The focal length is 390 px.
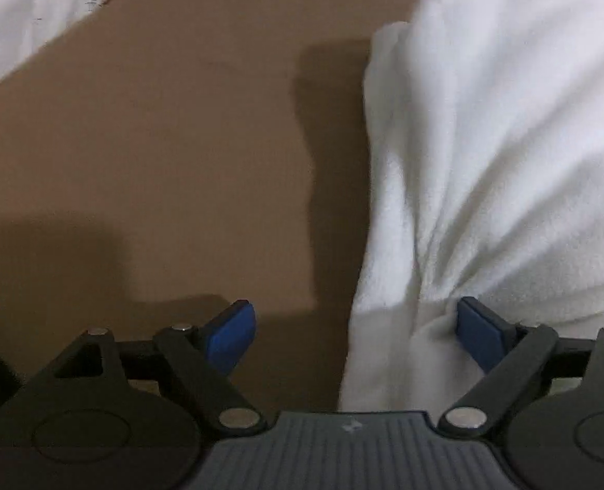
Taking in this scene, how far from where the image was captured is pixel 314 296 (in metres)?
0.172

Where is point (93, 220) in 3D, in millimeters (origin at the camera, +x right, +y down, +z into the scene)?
(-120, -13, 196)

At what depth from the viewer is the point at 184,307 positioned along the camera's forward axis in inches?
6.72

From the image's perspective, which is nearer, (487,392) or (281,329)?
(487,392)

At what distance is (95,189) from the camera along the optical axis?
207 mm

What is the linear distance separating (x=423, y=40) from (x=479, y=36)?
3.0 cm

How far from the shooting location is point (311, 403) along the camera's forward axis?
0.148 metres

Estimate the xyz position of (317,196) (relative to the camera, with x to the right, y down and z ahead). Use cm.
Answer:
(0.8, -2.5, 19.9)

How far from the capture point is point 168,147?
220 mm

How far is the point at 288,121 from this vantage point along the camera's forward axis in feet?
0.744

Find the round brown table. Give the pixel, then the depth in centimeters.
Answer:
(148, 114), 23.6 centimeters

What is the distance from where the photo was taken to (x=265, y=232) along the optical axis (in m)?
0.188

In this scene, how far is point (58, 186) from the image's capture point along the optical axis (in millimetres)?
209

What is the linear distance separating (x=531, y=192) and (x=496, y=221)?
19 mm

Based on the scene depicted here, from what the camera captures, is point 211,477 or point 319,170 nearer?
point 211,477

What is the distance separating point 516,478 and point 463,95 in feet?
0.491

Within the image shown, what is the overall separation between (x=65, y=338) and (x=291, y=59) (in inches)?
9.25

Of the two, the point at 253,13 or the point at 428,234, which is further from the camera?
the point at 253,13
